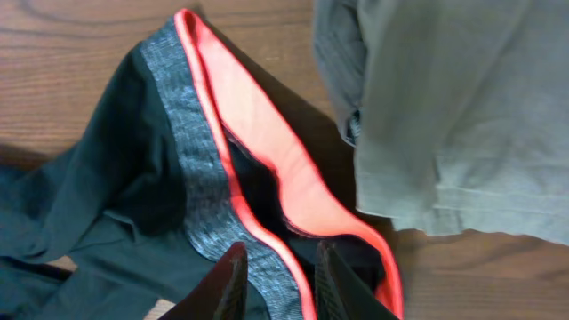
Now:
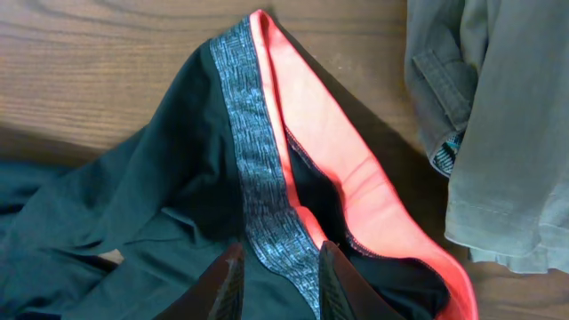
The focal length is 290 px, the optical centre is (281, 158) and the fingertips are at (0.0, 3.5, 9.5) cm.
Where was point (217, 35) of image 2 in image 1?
[146, 37]
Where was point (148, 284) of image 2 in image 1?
[100, 288]
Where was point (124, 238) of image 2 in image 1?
[68, 245]
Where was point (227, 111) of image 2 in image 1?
[165, 111]
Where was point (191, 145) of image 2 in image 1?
[133, 147]
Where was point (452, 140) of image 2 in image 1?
[354, 116]
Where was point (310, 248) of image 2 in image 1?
[244, 234]
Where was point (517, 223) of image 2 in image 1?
[410, 188]
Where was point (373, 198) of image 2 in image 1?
[300, 180]
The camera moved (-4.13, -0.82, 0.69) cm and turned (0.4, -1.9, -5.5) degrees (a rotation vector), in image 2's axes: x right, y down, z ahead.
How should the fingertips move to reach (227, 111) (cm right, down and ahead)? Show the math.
Match in image 1: (165, 111)
Lens distortion: small
Corrected for the turn = (165, 111) rotated by (-0.4, 1.9, 5.5) degrees = (181, 103)
Parallax in x = 181 − 227 = -46 px
Pixels from centre = 181 − 281 = -100 px
Depth = (focal length × move right − pixels from centre × move ahead) ÷ parallax = (290 × (-4.13) − (-100) × 0.69) ÷ (-46) = (-1197.7 − (-69)) ÷ (-46) = -1128.7 ÷ (-46) = 24.5 cm
Right of the camera = (x − centre x) × depth ÷ focal length = (227 − 281) × 24.5 ÷ 290 = -4.6 cm
Down from the camera = (y − centre y) × depth ÷ focal length = (111 − 158) × 24.5 ÷ 290 = -4.0 cm
Offset = (right, down, depth) − fingertips = (-4.6, -4.0, 24.5) − (0.0, 3.5, 9.5) = (-4.6, -7.5, 15.0) cm
If I closed now, would that point be between the fingertips? no
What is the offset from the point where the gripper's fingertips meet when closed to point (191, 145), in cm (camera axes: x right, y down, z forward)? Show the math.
Match in image 1: (133, 147)
Lens distortion: small
Corrected for the turn = (133, 147) rotated by (-0.4, 1.9, 5.5) degrees = (147, 136)
Parallax in x = 147 − 191 = -44 px
Pixels from centre = 147 − 281 = -134 px
Depth = (focal length × move right − pixels from centre × move ahead) ÷ parallax = (290 × (-4.13) − (-134) × 0.69) ÷ (-44) = (-1197.7 − (-92.46)) ÷ (-44) = -1105.24 ÷ (-44) = 25.1 cm
Right of the camera = (x − centre x) × depth ÷ focal length = (191 − 281) × 25.1 ÷ 290 = -7.8 cm
Down from the camera = (y − centre y) × depth ÷ focal length = (145 − 158) × 25.1 ÷ 290 = -1.1 cm
Offset = (right, down, depth) − fingertips = (-7.8, -1.1, 25.1) − (0.0, 3.5, 9.5) = (-7.8, -4.6, 15.6) cm
If I closed now, would that point be between the fingertips? no
